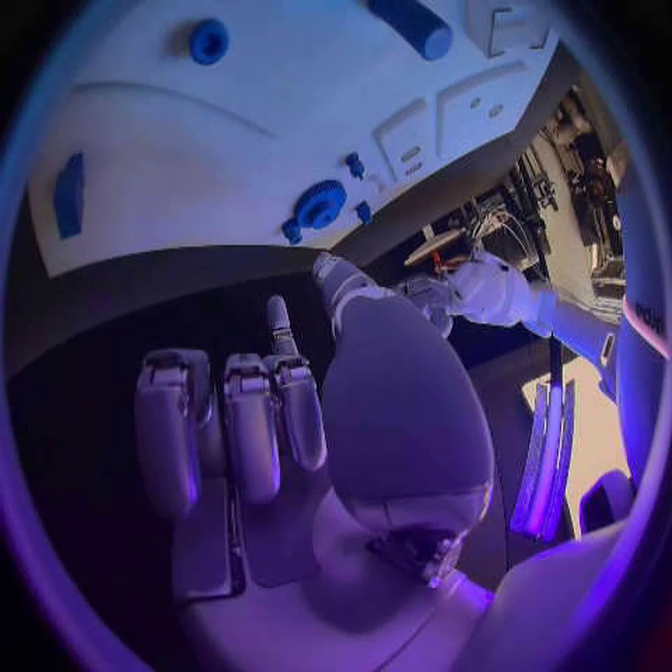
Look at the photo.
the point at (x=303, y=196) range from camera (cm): 17.0
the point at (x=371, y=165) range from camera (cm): 16.9
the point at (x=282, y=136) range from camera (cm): 9.6
